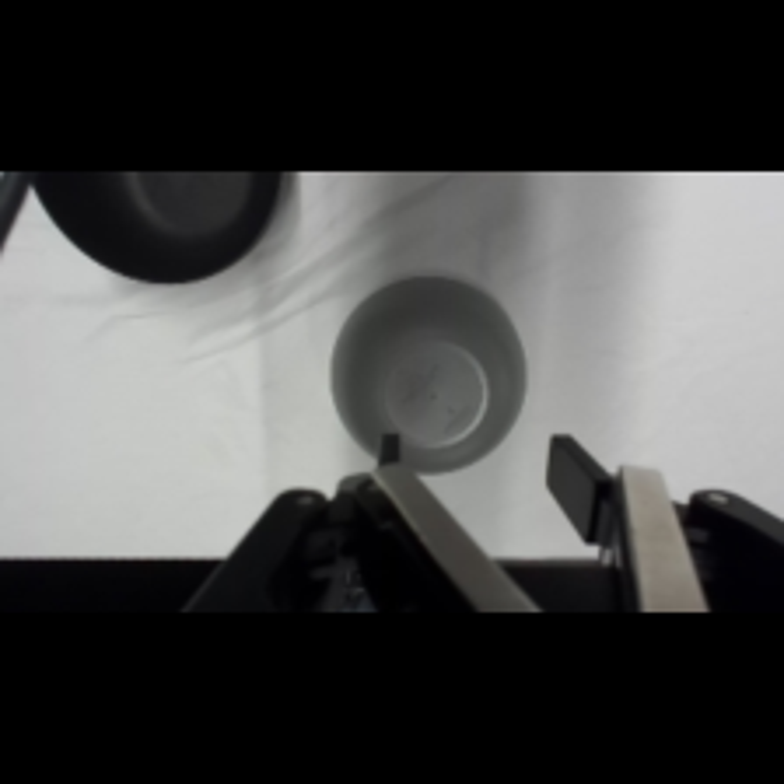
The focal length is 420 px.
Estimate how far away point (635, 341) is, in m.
0.377
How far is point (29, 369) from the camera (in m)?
0.379
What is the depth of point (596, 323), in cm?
37.4
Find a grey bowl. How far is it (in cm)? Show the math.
Position in the image: (435, 362)
Endpoints: (428, 278), (428, 470)
Apparent span = 470 - 278 = 192 px
True span ≈ 16.3 cm
Depth = focal length × true span / apparent span = 420 × 16.3 / 192 = 35.7 cm
